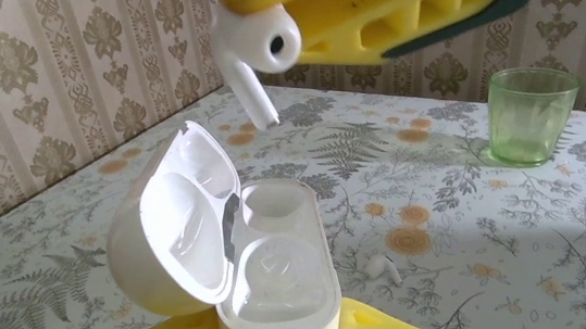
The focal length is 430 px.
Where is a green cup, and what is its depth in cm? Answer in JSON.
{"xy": [530, 99], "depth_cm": 41.4}
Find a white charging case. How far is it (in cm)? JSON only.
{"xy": [197, 242], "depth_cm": 7.2}
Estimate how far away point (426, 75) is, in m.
0.71
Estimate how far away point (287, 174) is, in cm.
51.2
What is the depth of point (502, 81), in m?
0.47
